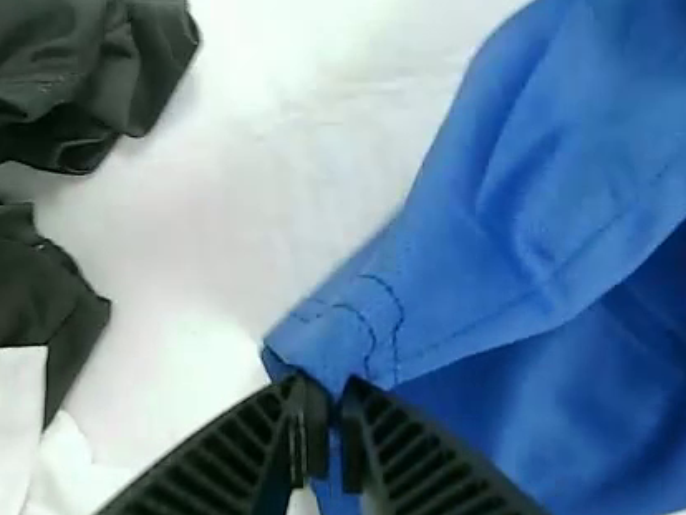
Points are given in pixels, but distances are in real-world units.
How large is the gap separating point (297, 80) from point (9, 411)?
6.56 inches

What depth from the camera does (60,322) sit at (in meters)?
0.291

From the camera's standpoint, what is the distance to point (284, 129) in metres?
0.283

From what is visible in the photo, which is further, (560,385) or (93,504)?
(93,504)

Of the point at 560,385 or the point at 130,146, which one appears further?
the point at 130,146

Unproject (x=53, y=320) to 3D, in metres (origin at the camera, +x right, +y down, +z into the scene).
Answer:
(-0.110, 0.024, 0.291)

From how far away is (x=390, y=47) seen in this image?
10.69 inches

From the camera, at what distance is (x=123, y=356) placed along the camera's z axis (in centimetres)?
30.5

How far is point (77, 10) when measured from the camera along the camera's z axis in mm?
266

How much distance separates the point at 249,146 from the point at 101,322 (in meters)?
0.090

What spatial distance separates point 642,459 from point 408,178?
0.124 meters

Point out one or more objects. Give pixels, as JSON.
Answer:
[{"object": "blue shirt", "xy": [635, 219]}]

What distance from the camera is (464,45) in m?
0.265

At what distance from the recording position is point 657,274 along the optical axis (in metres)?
0.236

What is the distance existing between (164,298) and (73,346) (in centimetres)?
4.0

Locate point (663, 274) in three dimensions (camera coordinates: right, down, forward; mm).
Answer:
(102, 5, 235)

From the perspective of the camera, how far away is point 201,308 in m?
0.295
